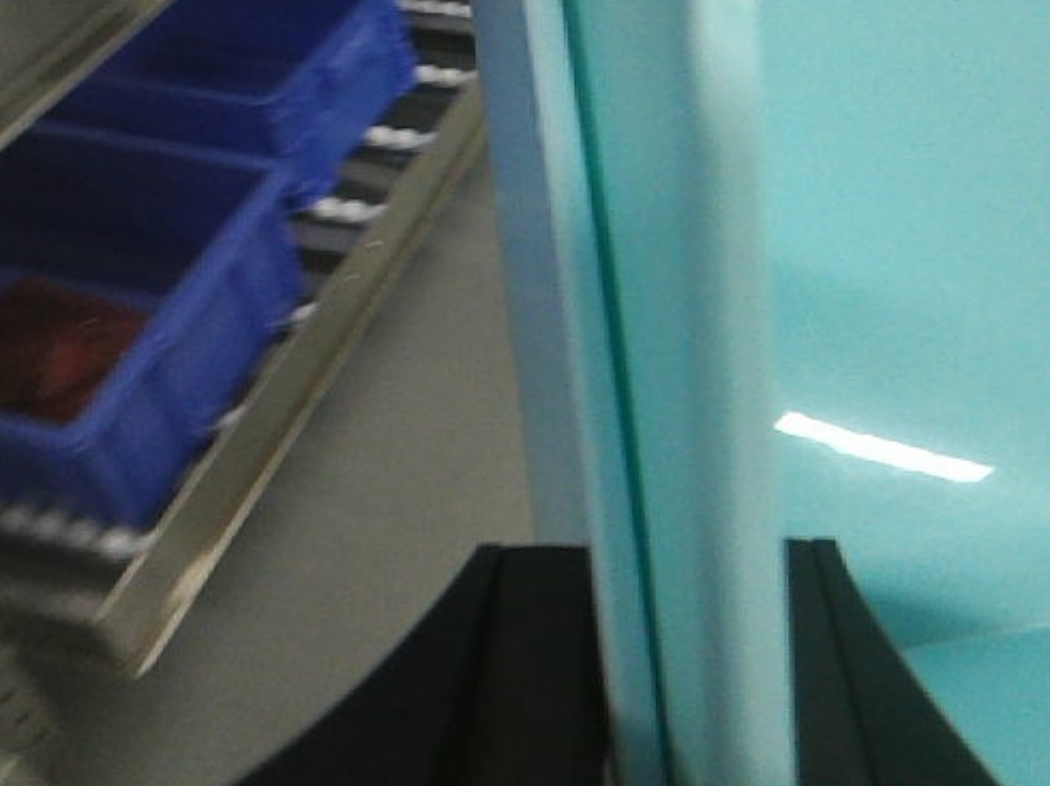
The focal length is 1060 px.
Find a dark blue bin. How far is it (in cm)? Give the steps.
Location: (155, 228)
Edges: (89, 514), (154, 145)
Size in pixels = sqrt((154 - 89)**2 + (514 - 145)**2) = 375 px
Real size ~ 37.9 cm
Distance from the camera = focal length * real size / size in pixels = 1060 * 37.9 / 375 = 107.1 cm
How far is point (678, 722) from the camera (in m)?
0.079
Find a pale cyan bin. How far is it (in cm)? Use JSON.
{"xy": [1040, 84], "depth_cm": 20.3}
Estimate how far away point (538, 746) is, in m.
0.081
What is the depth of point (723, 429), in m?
0.070
